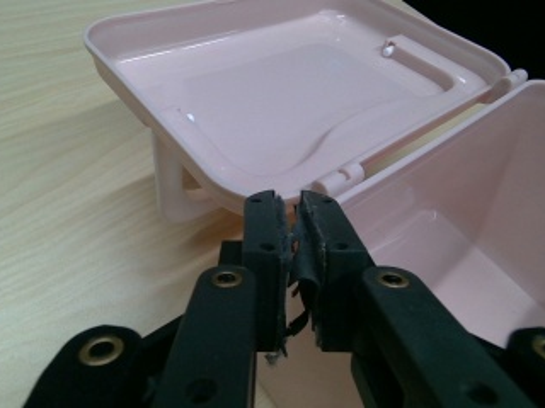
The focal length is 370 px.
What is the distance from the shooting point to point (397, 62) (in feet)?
0.877

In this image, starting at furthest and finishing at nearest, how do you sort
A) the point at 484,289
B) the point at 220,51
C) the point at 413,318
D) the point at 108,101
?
the point at 108,101
the point at 484,289
the point at 220,51
the point at 413,318

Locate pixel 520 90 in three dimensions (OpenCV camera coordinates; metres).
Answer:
(0.137, -0.063, 0.210)

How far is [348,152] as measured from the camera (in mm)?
181

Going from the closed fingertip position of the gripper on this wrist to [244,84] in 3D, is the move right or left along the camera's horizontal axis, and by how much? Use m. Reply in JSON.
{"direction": "left", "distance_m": 0.021}

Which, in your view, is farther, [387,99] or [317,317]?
[387,99]

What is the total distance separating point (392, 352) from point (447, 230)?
27.6cm

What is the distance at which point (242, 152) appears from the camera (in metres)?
0.185

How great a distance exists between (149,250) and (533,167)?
256 mm

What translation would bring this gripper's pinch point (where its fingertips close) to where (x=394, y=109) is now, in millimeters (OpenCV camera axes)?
(66, -62, 103)

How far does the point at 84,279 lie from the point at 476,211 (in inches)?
11.01

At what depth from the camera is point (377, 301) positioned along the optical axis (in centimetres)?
6.7

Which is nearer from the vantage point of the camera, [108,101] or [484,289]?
[484,289]

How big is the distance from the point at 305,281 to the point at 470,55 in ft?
0.772

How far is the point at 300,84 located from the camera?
233 millimetres

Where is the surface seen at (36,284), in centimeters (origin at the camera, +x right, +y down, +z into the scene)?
(-13.8, 4.7, 20.9)

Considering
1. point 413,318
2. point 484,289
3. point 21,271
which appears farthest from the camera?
point 484,289

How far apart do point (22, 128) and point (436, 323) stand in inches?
12.10

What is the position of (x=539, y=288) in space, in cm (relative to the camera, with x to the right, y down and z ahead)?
(19.2, 6.1, 27.4)

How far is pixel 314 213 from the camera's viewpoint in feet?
0.316

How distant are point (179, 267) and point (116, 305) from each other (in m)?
0.043

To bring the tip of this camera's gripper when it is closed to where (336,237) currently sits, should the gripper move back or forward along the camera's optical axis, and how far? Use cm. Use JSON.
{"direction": "back", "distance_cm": 2.8}

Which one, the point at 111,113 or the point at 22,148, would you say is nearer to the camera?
the point at 22,148

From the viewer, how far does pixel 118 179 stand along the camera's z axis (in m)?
0.262

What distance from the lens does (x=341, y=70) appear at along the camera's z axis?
0.252 meters

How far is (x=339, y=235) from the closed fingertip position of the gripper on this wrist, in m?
0.030

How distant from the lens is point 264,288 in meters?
0.080
